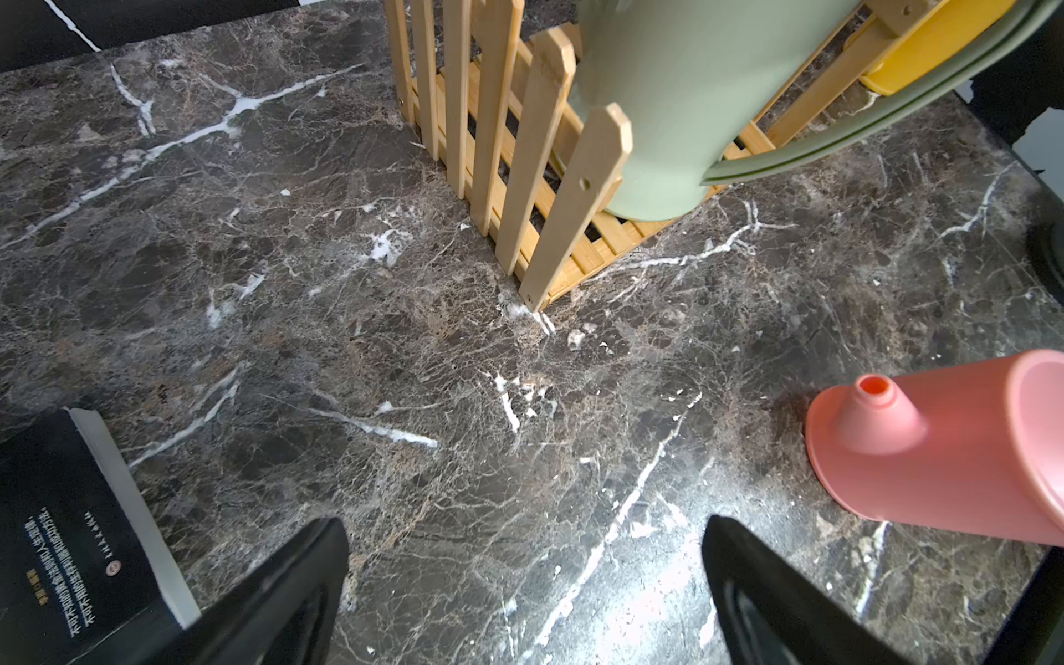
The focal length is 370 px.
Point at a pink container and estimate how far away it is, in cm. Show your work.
Position in the image: (936, 449)
Edges: (934, 370), (934, 527)
Apparent size = 527 - 370 = 157 px
Real size ≈ 9.0 cm
Depth = focal length · real size / apparent size = 370 · 9.0 / 157 = 21.2 cm
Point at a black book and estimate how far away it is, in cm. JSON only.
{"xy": [97, 601], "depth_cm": 18.5}
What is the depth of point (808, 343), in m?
0.322
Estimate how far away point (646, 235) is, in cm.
30.0
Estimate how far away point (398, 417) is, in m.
0.249
